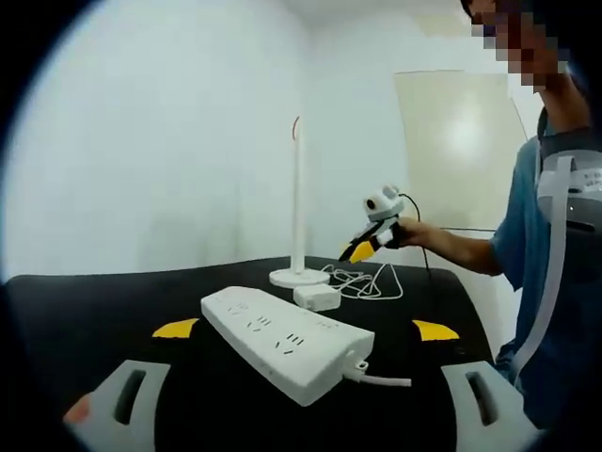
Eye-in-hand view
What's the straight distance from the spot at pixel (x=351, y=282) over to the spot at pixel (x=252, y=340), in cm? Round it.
34
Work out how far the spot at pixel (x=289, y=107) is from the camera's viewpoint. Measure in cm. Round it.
88
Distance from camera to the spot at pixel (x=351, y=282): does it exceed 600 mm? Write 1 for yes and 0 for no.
0
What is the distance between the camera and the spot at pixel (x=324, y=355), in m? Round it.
0.13
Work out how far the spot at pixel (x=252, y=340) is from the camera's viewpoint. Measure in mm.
150
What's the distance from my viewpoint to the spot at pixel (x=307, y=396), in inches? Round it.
4
